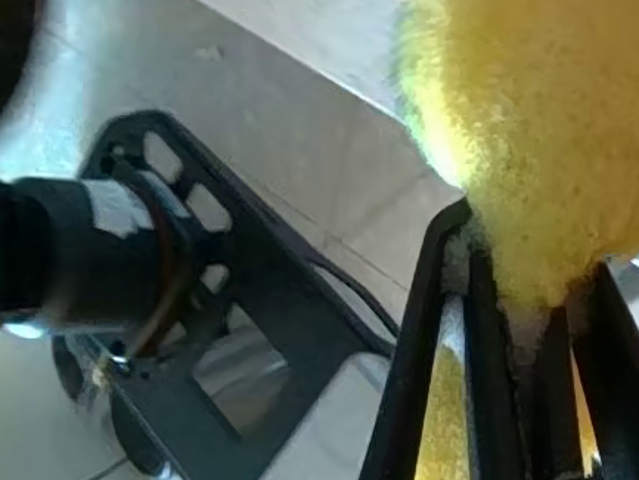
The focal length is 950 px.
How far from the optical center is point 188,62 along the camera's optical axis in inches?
79.16

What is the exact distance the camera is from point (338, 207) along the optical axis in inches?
69.67

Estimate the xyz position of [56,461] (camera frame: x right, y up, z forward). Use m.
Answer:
(-0.495, -0.423, 1.860)

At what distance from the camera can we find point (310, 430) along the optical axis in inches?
19.71

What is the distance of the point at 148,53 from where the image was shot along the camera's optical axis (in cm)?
209.5

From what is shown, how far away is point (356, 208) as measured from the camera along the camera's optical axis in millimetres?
1733

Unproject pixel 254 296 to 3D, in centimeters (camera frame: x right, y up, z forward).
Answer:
(-3.5, -3.1, 53.8)

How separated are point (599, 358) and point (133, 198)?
1.539 feet

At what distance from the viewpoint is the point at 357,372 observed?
48.4 centimetres

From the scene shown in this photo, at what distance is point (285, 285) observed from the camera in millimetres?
527

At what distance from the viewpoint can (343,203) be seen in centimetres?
175.7

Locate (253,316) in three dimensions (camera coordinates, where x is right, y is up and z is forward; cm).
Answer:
(-3.6, -4.3, 53.8)

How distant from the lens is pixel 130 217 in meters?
0.54
